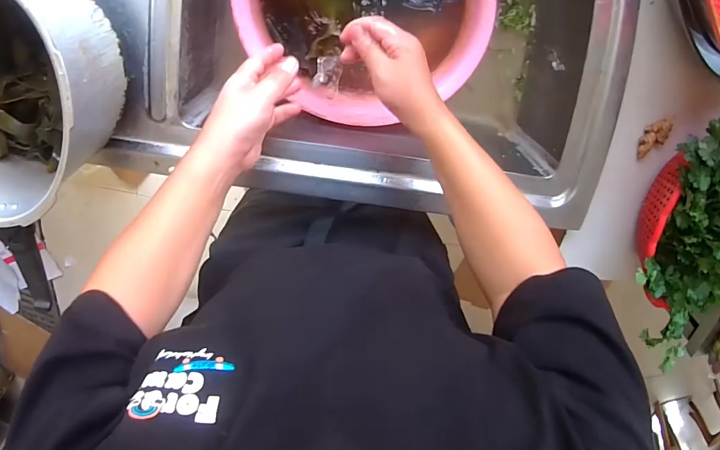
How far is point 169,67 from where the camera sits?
0.438m

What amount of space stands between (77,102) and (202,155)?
12.9 centimetres

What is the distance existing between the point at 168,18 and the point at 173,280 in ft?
0.962

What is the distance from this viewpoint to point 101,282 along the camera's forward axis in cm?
32.5

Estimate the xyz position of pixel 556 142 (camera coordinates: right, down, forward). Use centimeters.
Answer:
(27.6, -10.2, 54.1)

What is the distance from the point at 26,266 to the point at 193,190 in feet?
0.877

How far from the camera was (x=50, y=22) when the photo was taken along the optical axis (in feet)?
0.858

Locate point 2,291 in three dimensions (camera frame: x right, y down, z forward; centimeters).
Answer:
(-174.3, 41.2, 158.3)

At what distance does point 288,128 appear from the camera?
22.44 inches

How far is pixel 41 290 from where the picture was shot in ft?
1.380

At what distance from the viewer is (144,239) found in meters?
0.337

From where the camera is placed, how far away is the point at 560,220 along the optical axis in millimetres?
566

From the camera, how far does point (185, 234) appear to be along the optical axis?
14.30 inches

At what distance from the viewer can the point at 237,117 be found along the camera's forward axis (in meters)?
0.370

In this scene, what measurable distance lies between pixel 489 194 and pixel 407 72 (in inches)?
5.54

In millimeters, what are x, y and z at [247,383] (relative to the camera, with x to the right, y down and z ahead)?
(-64, 97, 242)

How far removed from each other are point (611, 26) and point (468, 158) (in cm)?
29.3
